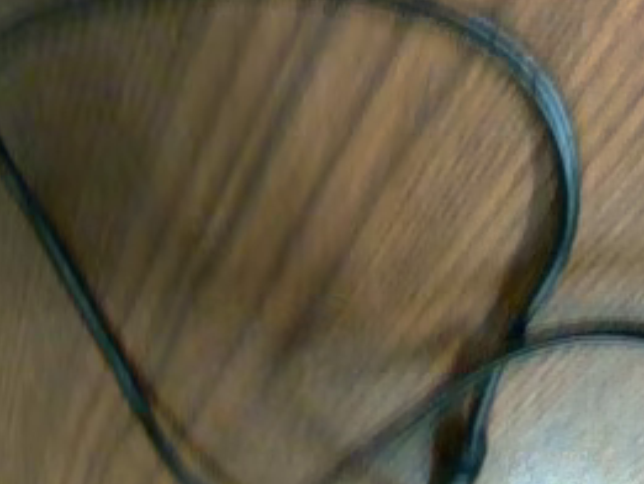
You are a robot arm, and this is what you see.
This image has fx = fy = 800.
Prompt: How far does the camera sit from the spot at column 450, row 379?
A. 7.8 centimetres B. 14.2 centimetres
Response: B

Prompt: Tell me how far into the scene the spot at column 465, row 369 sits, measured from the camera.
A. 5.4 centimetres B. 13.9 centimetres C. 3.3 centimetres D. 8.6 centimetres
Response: B

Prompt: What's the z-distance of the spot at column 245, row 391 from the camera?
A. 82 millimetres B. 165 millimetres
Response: B

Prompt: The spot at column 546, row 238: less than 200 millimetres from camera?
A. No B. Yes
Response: B

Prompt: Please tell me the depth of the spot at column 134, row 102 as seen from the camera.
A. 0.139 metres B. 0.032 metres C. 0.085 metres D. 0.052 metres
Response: A

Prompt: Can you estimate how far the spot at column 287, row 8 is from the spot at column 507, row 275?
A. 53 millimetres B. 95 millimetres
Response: A

